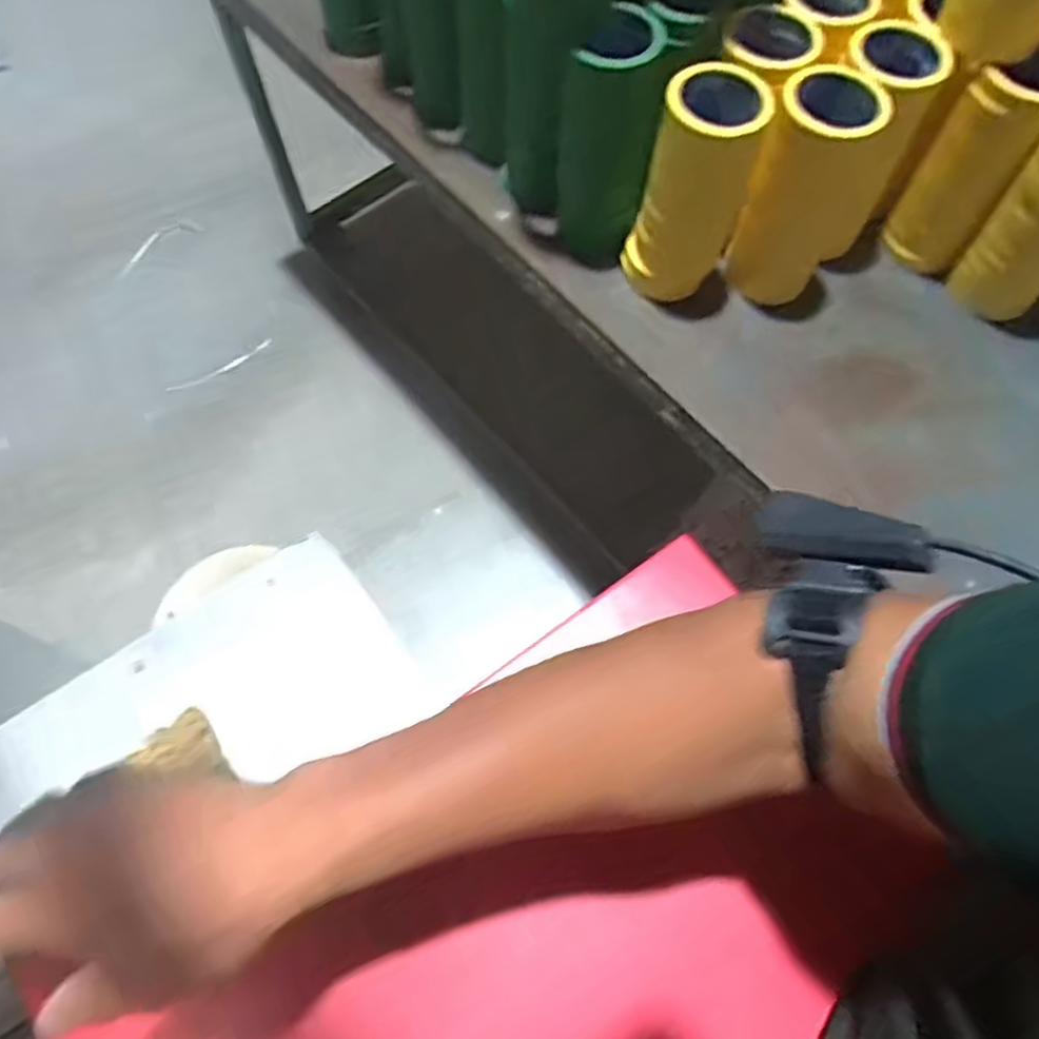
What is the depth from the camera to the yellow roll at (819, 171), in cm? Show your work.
Opposite edges: (855, 70), (773, 307)
True size parallel to the image plane ≈ 27.1 cm
Size in pixels = √((855 − 773)² + (307 − 70)²) = 251 px
Focal length ≈ 780 px
Distance from the camera = focal length × true size ÷ size in pixels = 780 × 27.1 ÷ 251 = 84.2 cm
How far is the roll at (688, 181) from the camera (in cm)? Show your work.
Opposite edges: (734, 64), (652, 300)
True size parallel to the image plane ≈ 26.3 cm
Size in pixels = √((734 − 652)² + (300 − 64)²) = 250 px
Distance from the camera = focal length × true size ÷ size in pixels = 780 × 26.3 ÷ 250 = 82.1 cm
